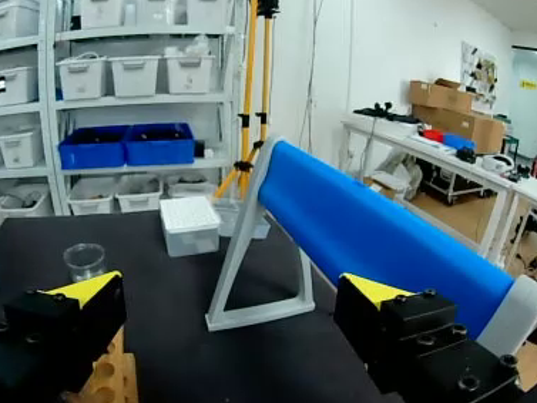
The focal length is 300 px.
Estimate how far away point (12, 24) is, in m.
1.302
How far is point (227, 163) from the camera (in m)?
1.968
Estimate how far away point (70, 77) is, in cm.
146.7
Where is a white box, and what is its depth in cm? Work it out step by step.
Position in the image: (190, 220)
Edge pixels: (164, 229), (220, 221)
Size in pixels = √((220 − 164)² + (229 − 221)²) = 57 px
Actual size ≈ 10.7 cm
Distance = focal length × actual size / size in pixels = 300 × 10.7 / 57 = 56.3 cm
